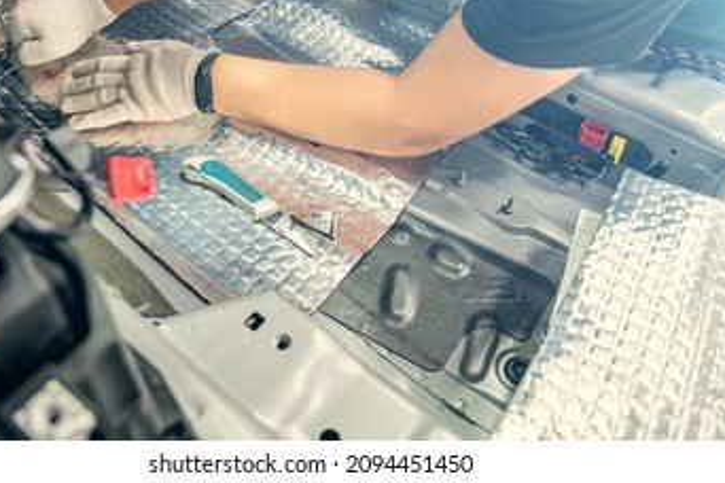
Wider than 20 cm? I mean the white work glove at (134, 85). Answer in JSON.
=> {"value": false}
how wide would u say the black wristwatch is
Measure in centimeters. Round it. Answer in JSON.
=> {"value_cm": 2}
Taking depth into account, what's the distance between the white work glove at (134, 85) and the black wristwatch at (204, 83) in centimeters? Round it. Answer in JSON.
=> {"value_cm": 8}
